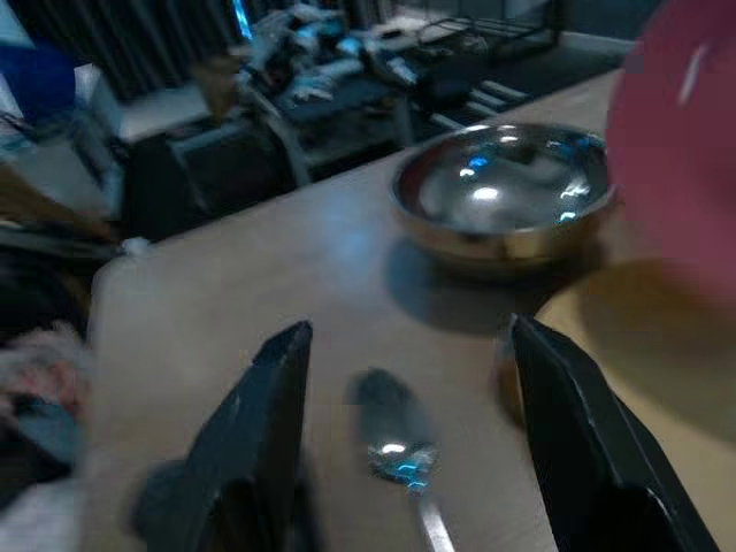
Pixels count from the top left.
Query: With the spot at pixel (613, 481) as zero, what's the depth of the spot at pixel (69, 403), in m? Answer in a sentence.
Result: The distance from the camera to the spot at pixel (69, 403) minus the distance to the spot at pixel (613, 481) comes out to 1.073 m.
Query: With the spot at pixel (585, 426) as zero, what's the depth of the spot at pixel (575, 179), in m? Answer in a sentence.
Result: The distance from the camera to the spot at pixel (575, 179) minus the distance to the spot at pixel (585, 426) comes out to 0.245 m.
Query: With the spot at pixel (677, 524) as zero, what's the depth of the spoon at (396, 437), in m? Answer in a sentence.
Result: The distance from the camera to the spoon at (396, 437) minus the distance to the spot at pixel (677, 524) comes out to 0.175 m.
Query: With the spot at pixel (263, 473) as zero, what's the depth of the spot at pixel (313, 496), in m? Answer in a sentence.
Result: The distance from the camera to the spot at pixel (313, 496) minus the distance to the spot at pixel (263, 473) comes out to 0.153 m.
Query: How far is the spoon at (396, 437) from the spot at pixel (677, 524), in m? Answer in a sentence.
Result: distance from the spoon at (396, 437) to the spot at pixel (677, 524) is roughly 0.184 m
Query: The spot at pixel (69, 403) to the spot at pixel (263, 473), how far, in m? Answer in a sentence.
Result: The spot at pixel (263, 473) lies at a distance from the spot at pixel (69, 403) of about 1.323 m.
